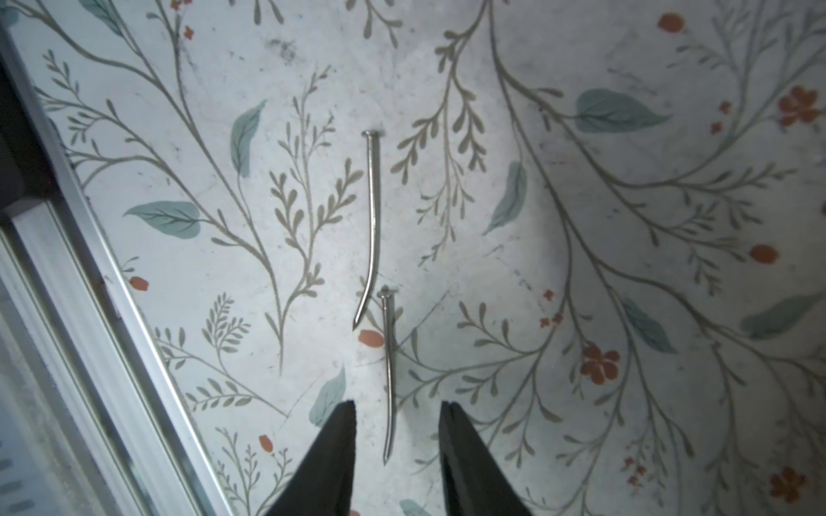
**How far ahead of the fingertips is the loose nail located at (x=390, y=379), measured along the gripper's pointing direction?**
2.4cm

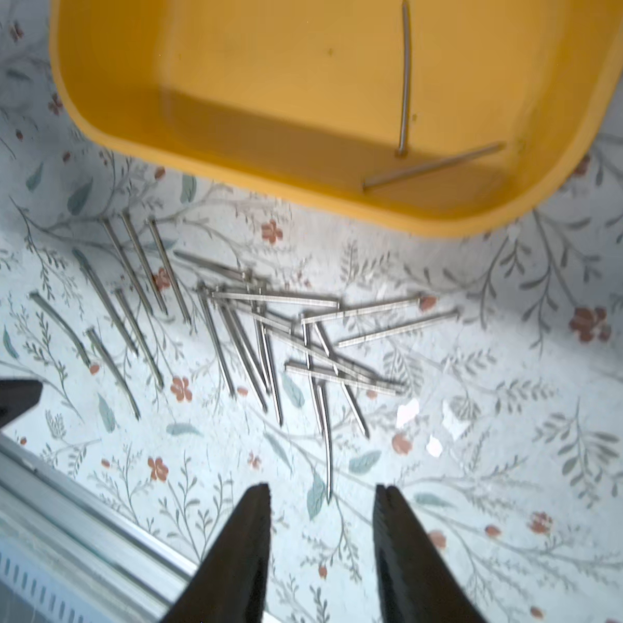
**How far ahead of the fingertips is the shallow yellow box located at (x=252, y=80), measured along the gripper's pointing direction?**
18.6cm

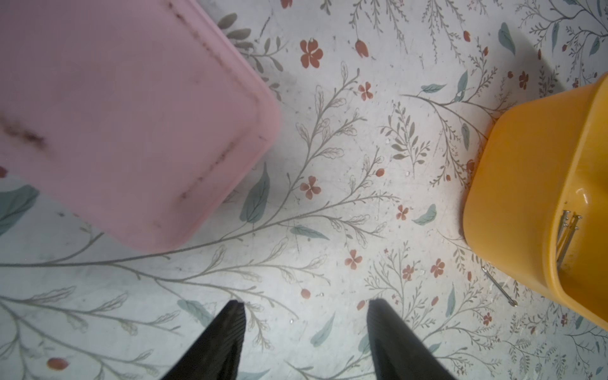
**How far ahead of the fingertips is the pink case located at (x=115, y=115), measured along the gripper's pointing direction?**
2.0cm

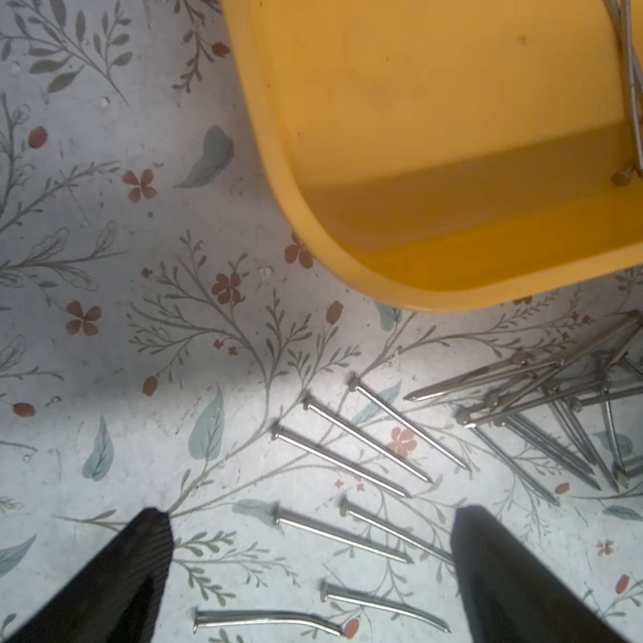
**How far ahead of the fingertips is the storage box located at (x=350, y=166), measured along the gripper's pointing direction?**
9.7cm

